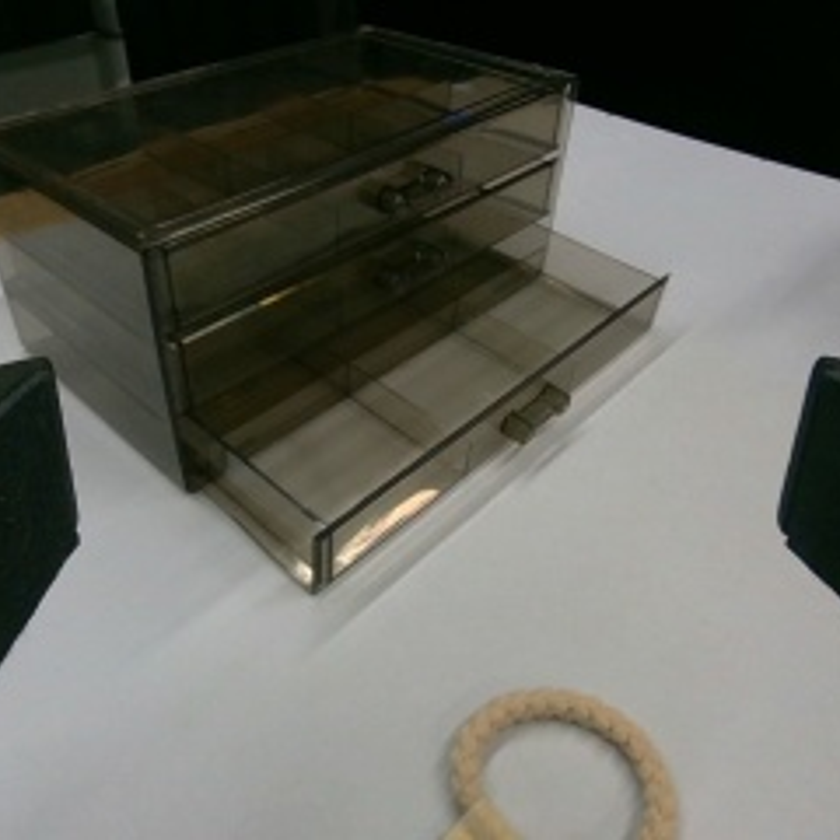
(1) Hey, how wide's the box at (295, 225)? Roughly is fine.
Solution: About 25 cm across.
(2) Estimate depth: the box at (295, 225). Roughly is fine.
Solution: Somewhere near 26 cm.
